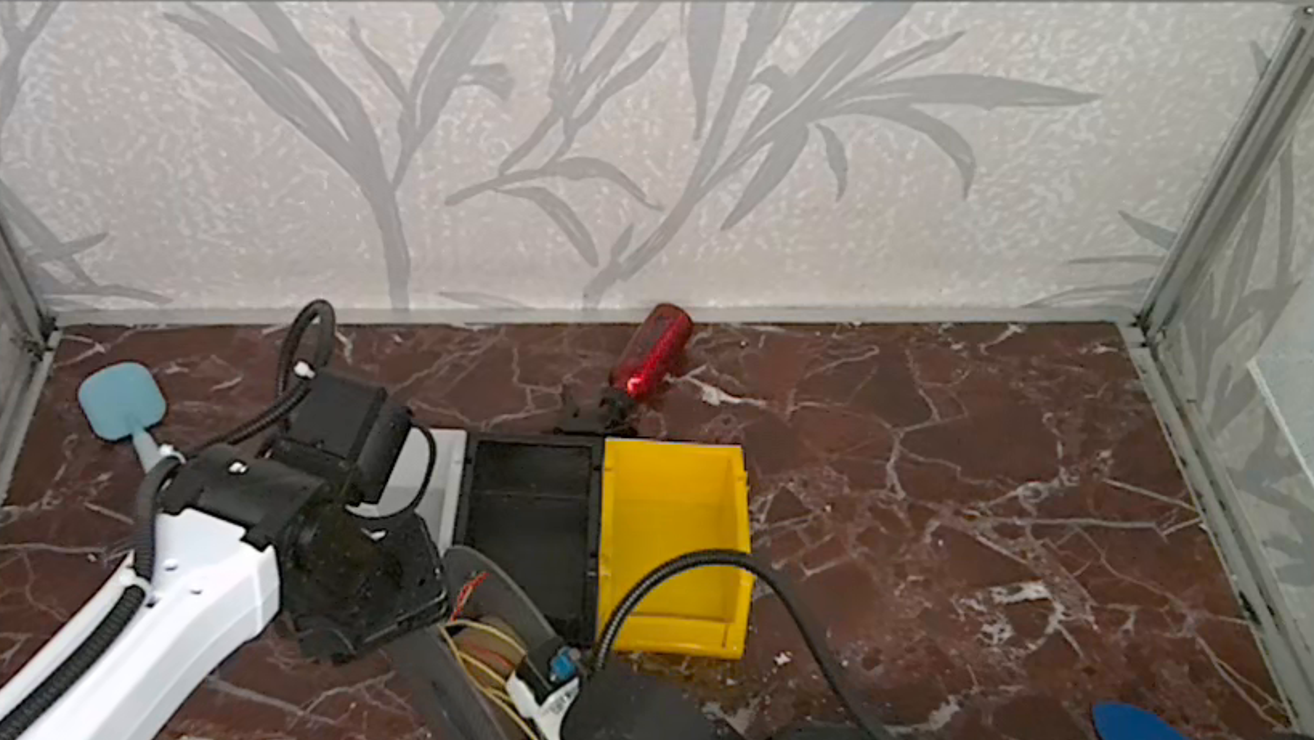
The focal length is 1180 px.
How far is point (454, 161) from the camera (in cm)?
113.7
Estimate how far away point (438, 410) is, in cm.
116.8
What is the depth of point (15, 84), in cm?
105.8
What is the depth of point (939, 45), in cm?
105.2
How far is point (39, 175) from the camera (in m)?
1.14
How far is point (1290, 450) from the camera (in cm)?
87.8
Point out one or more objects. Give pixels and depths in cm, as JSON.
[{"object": "red handled screwdriver", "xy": [661, 342], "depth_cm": 118.3}]
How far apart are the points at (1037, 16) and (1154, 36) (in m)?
0.11
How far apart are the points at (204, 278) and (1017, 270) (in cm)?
86.0
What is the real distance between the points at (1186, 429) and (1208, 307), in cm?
12.8
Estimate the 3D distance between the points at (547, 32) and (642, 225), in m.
0.23
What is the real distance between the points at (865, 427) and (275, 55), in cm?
65.2
